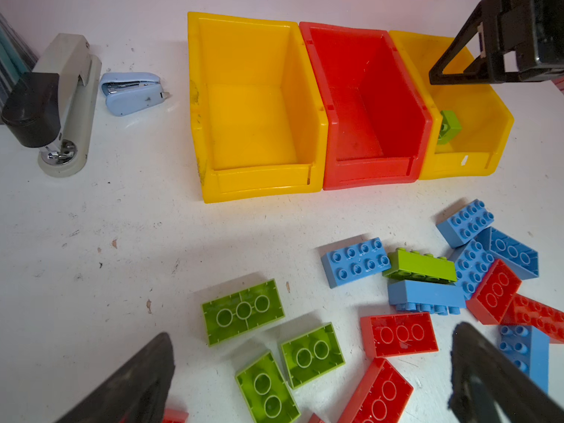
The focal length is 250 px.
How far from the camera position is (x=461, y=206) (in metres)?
0.32

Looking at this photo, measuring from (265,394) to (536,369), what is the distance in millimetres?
252

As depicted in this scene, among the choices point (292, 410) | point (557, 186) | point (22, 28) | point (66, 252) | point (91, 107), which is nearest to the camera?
point (292, 410)

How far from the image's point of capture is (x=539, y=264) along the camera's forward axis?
0.31 metres

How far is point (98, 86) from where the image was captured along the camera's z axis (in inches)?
11.77

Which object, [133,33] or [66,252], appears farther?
[133,33]

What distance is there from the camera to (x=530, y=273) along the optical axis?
0.27 meters

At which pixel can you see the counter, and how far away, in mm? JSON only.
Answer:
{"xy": [51, 258], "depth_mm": 226}

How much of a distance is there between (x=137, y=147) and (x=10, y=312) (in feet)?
0.54

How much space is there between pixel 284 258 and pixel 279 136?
144 millimetres

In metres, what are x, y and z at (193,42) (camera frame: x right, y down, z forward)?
(-0.085, -0.153, 0.243)

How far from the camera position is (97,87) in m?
0.30

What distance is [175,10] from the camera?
376mm

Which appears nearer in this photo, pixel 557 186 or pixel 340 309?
pixel 340 309

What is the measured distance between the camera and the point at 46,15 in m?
0.33

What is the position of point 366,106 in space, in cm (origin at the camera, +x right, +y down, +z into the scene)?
(12.4, -14.3, 35.4)

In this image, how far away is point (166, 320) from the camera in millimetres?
221

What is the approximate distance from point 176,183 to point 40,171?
124 millimetres
